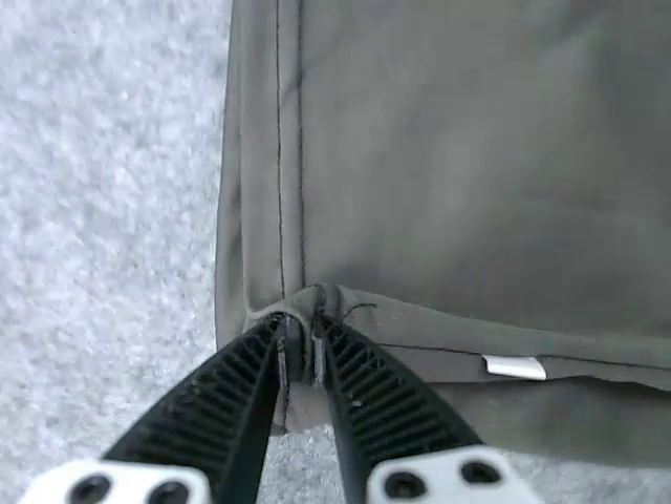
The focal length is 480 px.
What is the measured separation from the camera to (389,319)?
0.147 metres

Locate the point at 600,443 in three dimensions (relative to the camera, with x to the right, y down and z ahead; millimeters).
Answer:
(90, 63, 155)

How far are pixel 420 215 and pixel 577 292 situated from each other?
5.6 centimetres

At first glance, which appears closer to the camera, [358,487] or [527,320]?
[358,487]

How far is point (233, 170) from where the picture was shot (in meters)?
0.147

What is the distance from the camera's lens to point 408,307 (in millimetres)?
148

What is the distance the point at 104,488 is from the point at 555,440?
0.137 metres

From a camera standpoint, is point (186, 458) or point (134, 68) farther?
point (134, 68)

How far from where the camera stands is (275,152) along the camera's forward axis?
145 mm

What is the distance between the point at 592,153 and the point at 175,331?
14.6cm

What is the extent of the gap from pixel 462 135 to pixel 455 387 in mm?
79

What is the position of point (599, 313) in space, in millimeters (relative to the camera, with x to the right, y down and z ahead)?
(88, 21, 153)

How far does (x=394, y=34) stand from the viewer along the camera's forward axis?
146 mm

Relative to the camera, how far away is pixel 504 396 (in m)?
0.152

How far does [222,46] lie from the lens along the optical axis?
0.485 ft

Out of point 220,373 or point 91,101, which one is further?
point 91,101

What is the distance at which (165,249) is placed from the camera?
0.510 feet

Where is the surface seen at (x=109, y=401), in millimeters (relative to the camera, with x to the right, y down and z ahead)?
(-72, 52, 162)

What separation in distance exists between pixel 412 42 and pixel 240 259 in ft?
0.279

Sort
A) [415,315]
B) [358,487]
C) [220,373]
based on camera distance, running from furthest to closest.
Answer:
[415,315] → [220,373] → [358,487]

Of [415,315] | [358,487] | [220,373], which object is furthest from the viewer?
[415,315]

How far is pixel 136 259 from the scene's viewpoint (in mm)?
156

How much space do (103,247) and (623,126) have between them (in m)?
0.170
